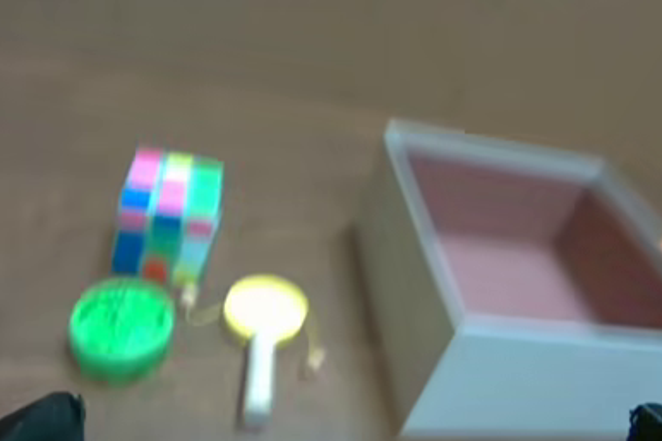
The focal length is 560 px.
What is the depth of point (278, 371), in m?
0.329
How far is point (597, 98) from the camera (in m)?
0.761
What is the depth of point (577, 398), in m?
0.320
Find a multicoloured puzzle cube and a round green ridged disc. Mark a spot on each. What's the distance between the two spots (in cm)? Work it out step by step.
Multicoloured puzzle cube: pixel (170, 199), depth ≈ 33.5 cm
Round green ridged disc: pixel (124, 316), depth ≈ 30.1 cm
Gap across the image ≈ 6.6 cm
Depth gap = 33.5 - 30.1 = 3.4 cm
Straight-line distance = √(gap across the image² + depth gap²) = √(6.6² + 3.4²) = 7.4 cm
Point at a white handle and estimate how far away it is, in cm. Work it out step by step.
Pixel: (261, 345)
Edges: (255, 428), (261, 336)
Size in pixels = √((261 - 255)² + (428 - 336)²) = 92 px
Real size ≈ 5.4 cm
Distance = focal length · real size / size in pixels = 560 · 5.4 / 92 = 32.9 cm
